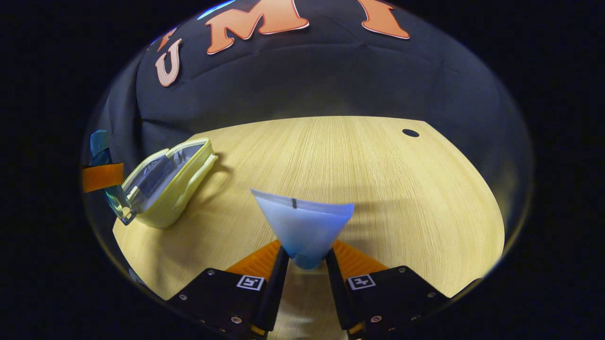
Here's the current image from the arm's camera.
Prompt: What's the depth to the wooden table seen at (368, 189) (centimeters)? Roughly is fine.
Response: 24

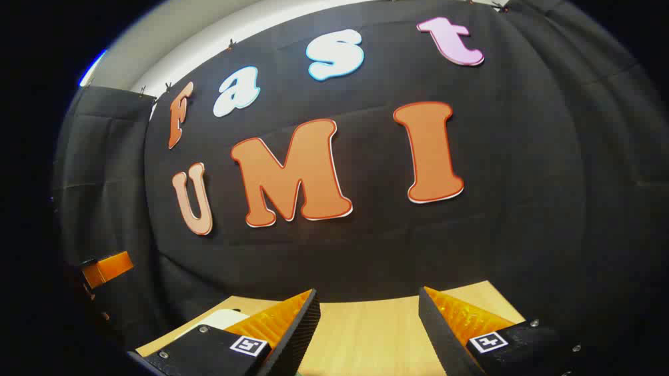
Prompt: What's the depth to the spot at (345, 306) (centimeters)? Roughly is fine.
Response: 65

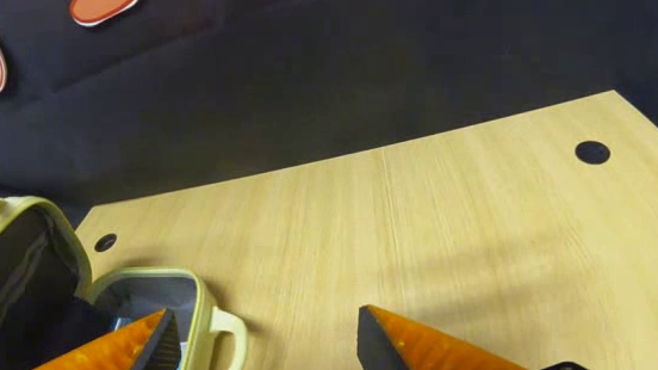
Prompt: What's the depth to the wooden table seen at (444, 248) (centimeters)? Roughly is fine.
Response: 44

